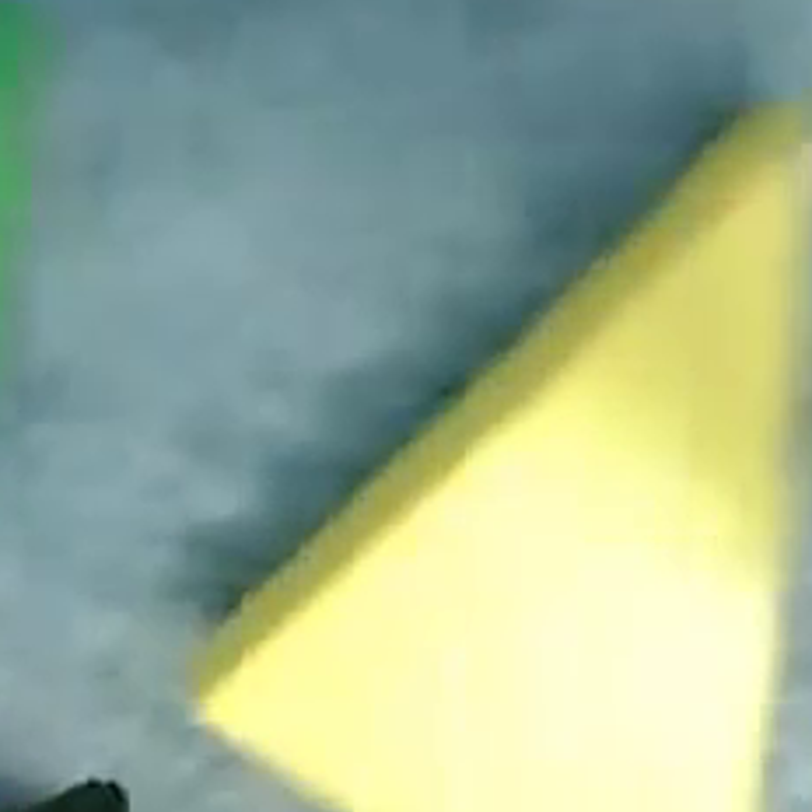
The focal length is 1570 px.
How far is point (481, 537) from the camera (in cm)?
12.5
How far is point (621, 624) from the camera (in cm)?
12.9
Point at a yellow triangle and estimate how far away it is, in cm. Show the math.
Position in the image: (516, 659)
Opposite edges: (327, 527), (783, 579)
Span in the image = sqrt((783 - 327)**2 + (579 - 527)**2) = 459 px
Physical span ~ 3.7 cm
Depth = focal length * physical span / span in the image = 1570 * 3.7 / 459 = 12.7 cm
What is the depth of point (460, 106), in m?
0.12
